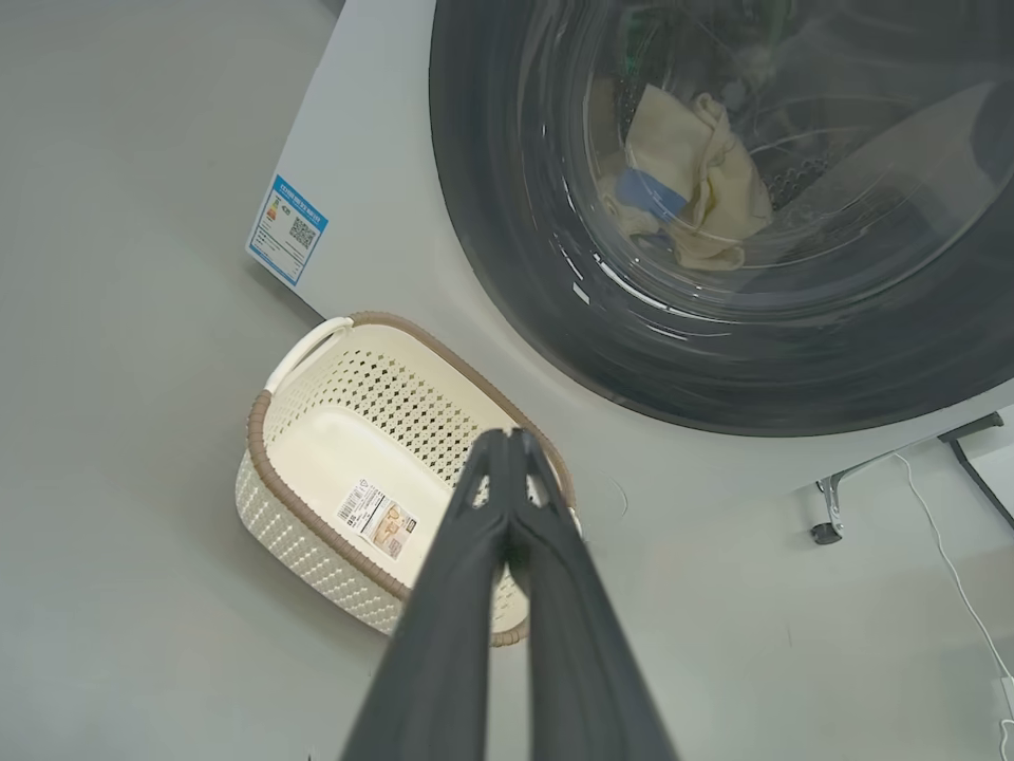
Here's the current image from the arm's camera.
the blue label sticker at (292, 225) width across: 69 millimeters.
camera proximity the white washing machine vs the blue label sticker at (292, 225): The white washing machine.
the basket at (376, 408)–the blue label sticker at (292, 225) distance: 213 millimeters.
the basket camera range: 578 millimeters.
